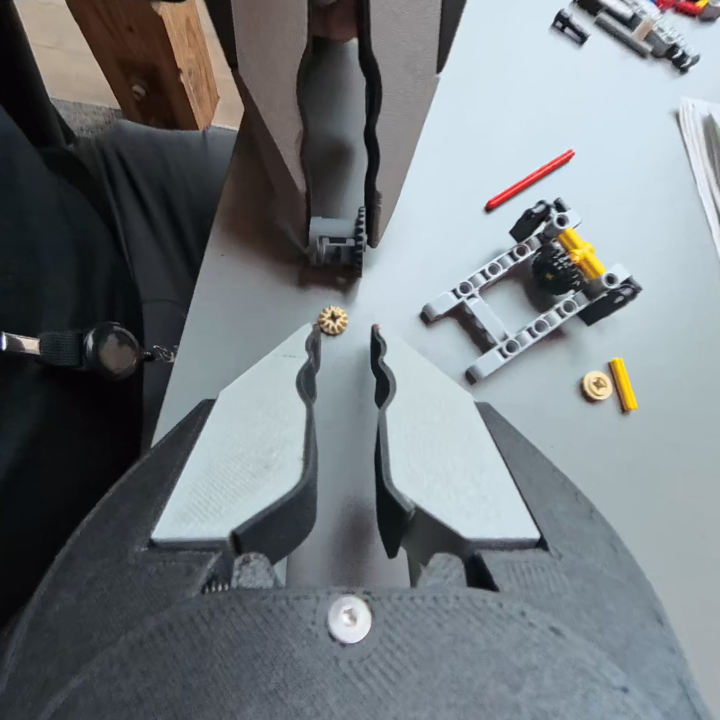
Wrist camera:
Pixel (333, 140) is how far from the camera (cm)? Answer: Close to 19.0 cm.
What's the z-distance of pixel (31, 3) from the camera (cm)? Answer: About 105.8 cm from the camera.
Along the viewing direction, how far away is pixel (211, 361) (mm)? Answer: 150 mm.
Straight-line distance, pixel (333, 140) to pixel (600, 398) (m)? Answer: The distance is about 0.176 m.
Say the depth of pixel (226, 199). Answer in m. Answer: Pixel (226, 199) sits about 0.172 m away.
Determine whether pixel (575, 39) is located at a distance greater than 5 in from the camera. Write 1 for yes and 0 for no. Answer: 1
